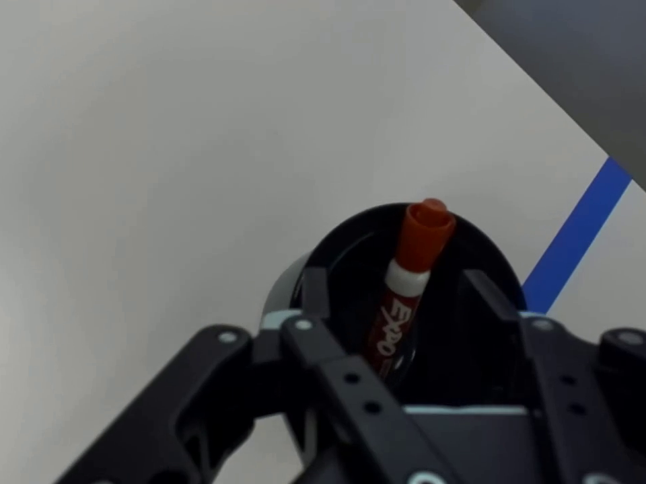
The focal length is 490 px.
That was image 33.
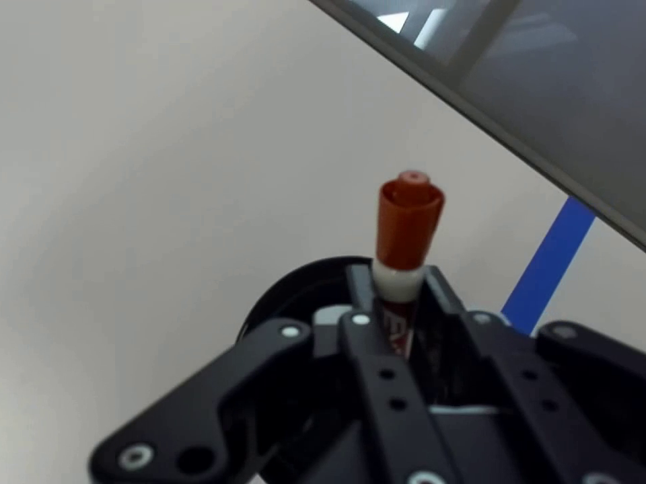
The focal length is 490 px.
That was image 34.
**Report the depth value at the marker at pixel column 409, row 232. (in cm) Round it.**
around 15 cm

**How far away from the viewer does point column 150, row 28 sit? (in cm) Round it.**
around 35 cm

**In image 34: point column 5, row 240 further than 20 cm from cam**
yep

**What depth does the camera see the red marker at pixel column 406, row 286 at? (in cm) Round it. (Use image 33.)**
around 22 cm

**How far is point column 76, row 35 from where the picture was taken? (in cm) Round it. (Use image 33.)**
around 27 cm

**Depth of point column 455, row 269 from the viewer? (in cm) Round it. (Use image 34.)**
around 34 cm

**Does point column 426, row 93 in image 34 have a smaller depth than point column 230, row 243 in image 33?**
nope

